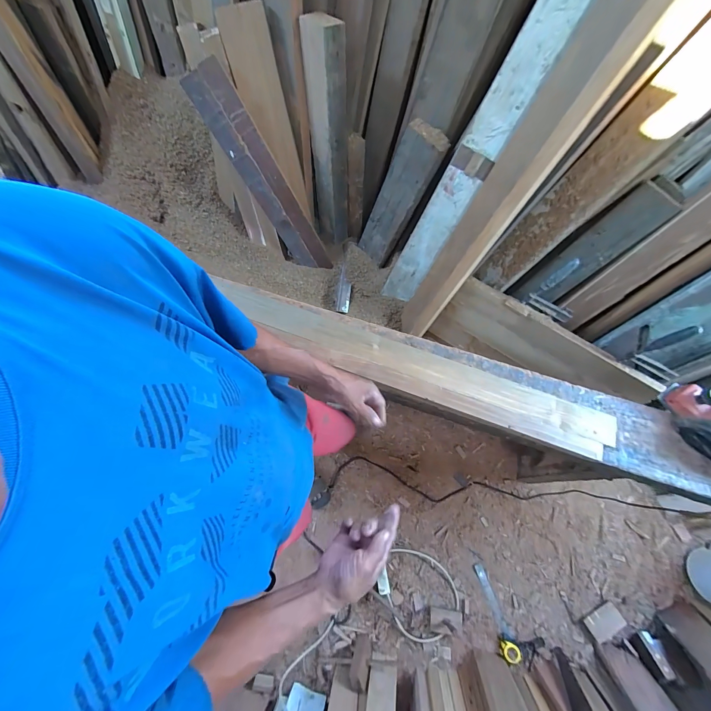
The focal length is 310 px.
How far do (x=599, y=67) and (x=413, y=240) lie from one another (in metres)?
0.57

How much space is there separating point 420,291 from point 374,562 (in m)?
0.95

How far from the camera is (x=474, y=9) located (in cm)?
73.4

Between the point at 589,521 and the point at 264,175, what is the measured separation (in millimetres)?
1769

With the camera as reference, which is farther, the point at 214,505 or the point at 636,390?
the point at 636,390

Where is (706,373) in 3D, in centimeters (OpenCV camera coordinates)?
(108.1, 5.5, 95.5)

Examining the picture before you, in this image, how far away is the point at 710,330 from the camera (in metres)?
0.85

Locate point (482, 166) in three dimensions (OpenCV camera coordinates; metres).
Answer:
(0.351, -0.520, 0.855)

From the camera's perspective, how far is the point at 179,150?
3.804ft

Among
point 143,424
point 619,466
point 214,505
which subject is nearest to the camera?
point 143,424

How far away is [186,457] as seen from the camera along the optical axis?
0.25m

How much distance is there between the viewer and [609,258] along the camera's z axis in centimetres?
92.1

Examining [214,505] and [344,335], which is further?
[344,335]

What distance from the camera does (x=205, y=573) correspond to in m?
0.26

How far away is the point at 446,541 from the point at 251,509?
118.1cm

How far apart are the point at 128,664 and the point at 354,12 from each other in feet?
4.75

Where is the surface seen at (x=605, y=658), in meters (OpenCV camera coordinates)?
(0.851, 1.031, 1.055)

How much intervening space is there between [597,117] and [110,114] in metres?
1.57

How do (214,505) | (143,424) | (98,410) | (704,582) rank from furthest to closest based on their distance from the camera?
(704,582) > (214,505) > (143,424) > (98,410)

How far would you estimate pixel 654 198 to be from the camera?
811 mm

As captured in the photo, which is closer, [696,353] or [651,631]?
[696,353]

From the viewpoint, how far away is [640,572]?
1141mm

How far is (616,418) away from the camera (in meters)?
0.79
